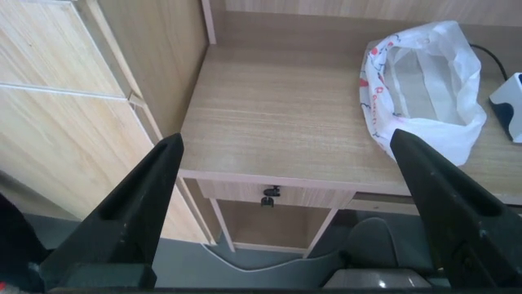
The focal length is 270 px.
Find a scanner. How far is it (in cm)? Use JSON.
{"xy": [509, 97], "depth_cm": 48.4}
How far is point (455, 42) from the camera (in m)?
0.537
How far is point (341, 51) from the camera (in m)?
0.613
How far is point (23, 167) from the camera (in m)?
0.614
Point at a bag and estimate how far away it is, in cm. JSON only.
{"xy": [420, 82], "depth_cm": 55.6}
